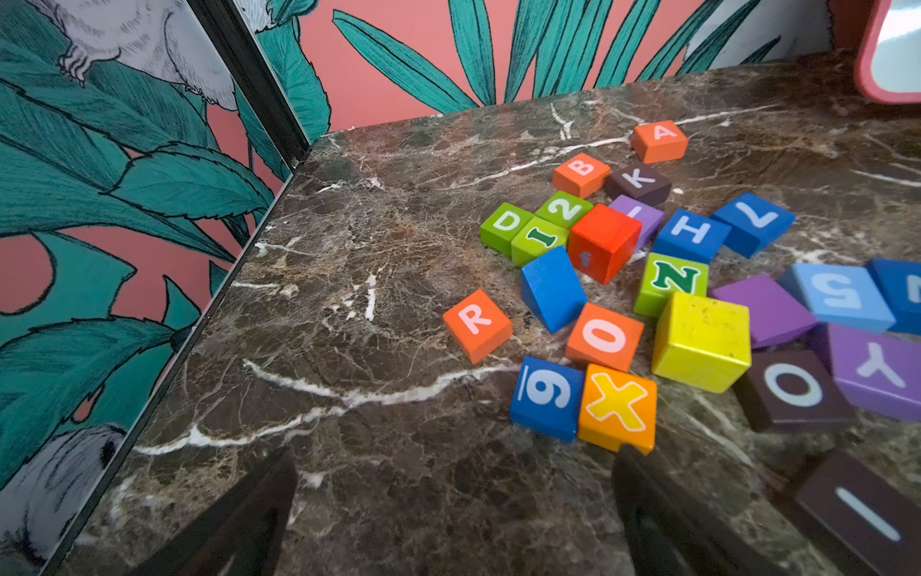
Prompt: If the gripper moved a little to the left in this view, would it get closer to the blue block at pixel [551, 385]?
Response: No

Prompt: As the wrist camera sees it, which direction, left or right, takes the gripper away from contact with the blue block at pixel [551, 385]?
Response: Left

